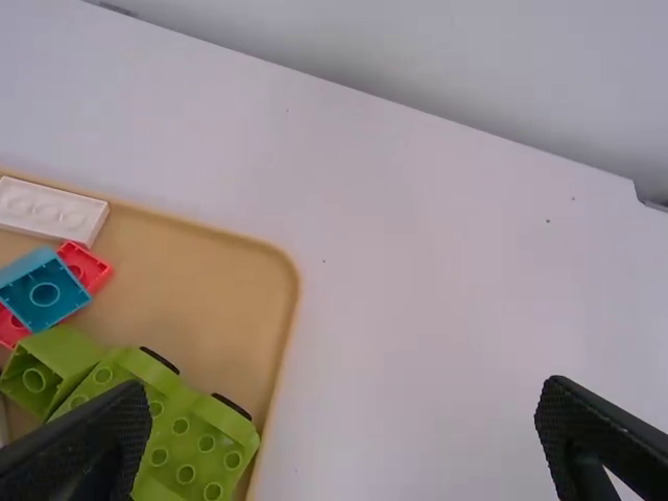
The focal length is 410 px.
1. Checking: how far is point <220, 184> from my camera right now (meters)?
approximately 0.310 m
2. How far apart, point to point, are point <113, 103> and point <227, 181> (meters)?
approximately 0.114 m
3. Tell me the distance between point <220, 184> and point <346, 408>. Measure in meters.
approximately 0.186 m
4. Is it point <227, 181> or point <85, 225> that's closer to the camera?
point <85, 225>
